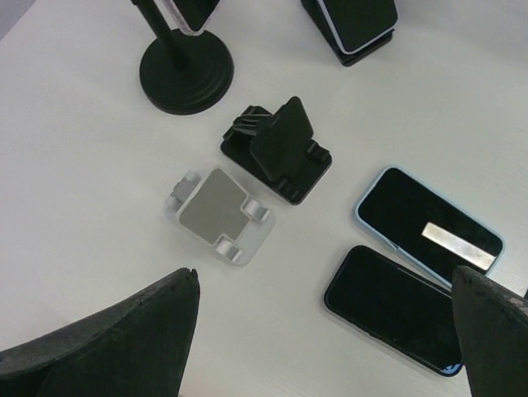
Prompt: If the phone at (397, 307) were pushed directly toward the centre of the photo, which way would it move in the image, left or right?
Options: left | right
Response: left

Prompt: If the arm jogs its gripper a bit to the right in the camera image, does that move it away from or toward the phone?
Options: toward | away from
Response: toward

